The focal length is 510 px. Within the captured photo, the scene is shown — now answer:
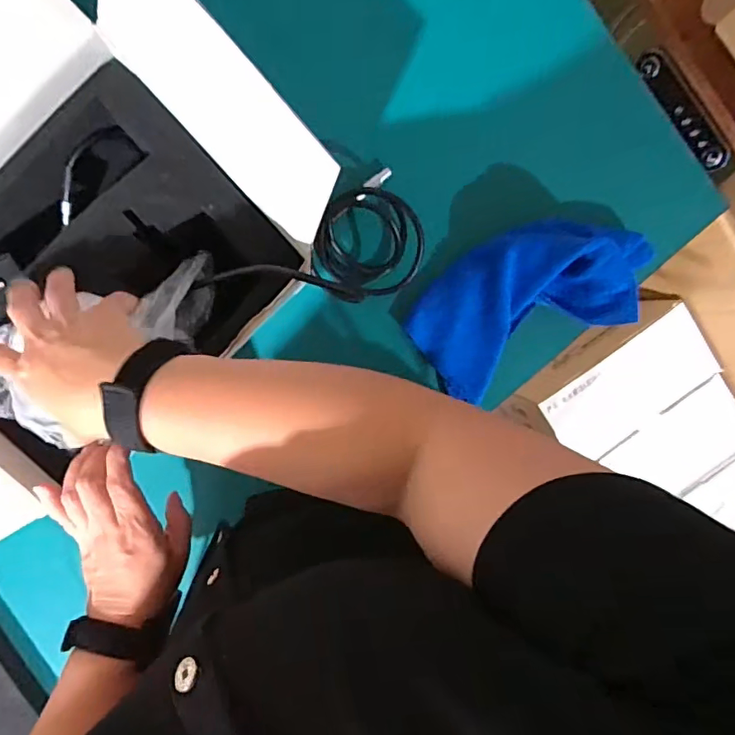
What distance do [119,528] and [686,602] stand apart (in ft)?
1.097

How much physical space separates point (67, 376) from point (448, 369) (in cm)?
33.8

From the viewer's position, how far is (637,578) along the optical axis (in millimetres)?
246

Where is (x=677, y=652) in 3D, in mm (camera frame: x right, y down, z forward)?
(138, 128, 226)

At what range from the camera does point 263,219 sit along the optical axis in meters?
0.402

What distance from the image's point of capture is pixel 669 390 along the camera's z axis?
82.3cm

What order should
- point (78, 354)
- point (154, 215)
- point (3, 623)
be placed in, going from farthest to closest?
point (3, 623) > point (154, 215) > point (78, 354)

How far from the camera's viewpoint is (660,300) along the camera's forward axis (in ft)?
2.720

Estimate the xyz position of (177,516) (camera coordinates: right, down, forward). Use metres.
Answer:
(-0.151, 0.120, 0.389)

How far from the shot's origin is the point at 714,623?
0.218 m

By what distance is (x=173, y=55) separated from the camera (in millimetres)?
343

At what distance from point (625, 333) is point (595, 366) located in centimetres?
7.9

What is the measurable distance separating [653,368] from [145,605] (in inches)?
30.45

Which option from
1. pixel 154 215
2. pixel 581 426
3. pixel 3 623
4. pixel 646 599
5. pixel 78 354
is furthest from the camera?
pixel 581 426

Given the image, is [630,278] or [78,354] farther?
[630,278]

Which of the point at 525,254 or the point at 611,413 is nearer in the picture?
the point at 525,254

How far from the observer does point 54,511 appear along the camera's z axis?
34.1 cm

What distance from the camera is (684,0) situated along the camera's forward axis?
55.4cm

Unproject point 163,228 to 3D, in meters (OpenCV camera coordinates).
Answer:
(-0.152, -0.101, 0.384)

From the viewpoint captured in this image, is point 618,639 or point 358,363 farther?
point 358,363

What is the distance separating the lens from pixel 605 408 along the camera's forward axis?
0.814 m

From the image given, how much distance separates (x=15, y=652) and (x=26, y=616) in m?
0.033

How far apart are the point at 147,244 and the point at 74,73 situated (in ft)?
0.388
